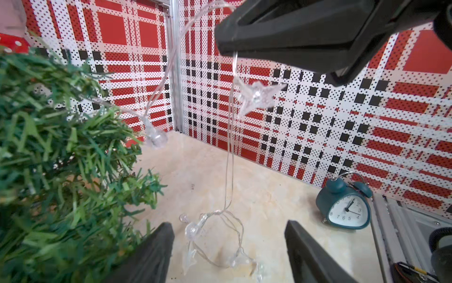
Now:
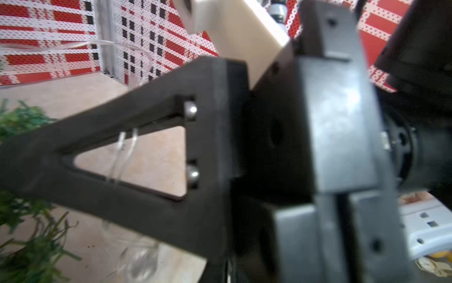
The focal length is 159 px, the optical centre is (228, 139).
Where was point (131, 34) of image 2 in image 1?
[193, 98]
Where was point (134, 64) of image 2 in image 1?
[196, 119]
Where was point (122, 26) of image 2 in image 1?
[187, 93]
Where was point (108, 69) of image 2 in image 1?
[178, 127]
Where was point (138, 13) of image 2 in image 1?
[198, 81]
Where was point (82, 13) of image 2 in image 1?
[163, 92]
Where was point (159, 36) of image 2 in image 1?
[214, 93]
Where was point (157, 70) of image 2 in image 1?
[213, 120]
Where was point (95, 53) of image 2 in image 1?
[170, 117]
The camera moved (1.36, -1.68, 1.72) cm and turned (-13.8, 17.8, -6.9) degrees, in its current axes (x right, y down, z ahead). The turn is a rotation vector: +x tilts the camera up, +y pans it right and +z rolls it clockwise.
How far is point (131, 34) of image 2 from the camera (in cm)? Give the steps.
Match in image 1: (193, 98)
Lens distortion: small, but non-square pixels can throw off triangulation
Depth by eye ~ 53.5 cm
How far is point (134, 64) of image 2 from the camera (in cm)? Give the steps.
Match in image 1: (196, 119)
Lens distortion: small
With the camera's turn undone = (196, 119) rotated by (13.8, -17.8, 6.9) degrees = (140, 65)
Shift in x = 140 - 134 = 6 px, too small to triangulate
Depth by eye ~ 58.4 cm
